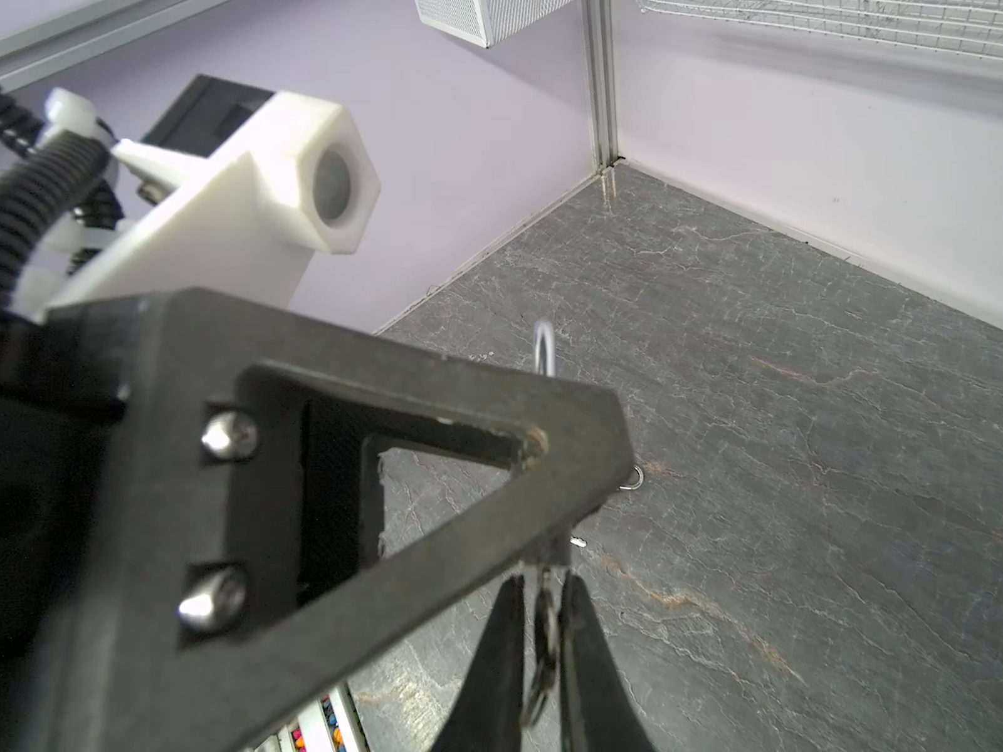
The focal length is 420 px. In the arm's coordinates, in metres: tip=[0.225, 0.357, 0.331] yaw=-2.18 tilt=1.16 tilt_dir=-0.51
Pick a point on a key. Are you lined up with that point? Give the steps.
Key: at (545, 618)
Spot straight below the gripper: (533, 603)
Gap right in the image: about 0.005 m
Gap up in the image: about -0.005 m
Image right, in the arm's axes = (cos(yaw), sin(yaw)) = (cos(-2.18), sin(-2.18)) = (-0.572, -0.820)
Image up, in the arm's axes = (-sin(yaw), cos(yaw)) = (0.820, -0.572)
Move = gap right * image right + gap up * image up = 0.005 * (-0.572, -0.820) + (-0.005) * (0.820, -0.572) = (-0.007, -0.001) m
New position = tip + move = (0.225, 0.357) + (-0.007, -0.001) = (0.218, 0.356) m
Distance to move = sqrt((-0.007)^2 + (-0.001)^2) = 0.007 m
Lined up (within 0.02 m)? 0.007 < 0.02, so yes
